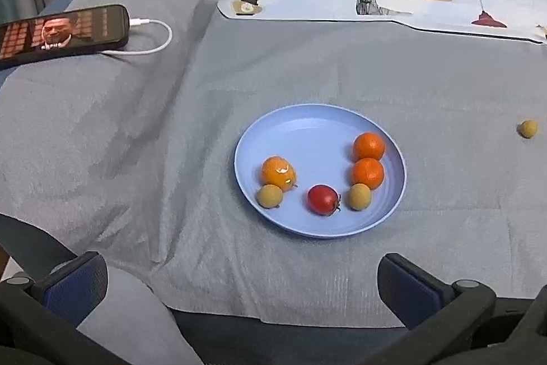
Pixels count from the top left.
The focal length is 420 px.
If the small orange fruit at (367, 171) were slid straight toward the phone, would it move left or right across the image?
left

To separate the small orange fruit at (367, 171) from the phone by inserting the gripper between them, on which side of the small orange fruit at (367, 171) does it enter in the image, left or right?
left

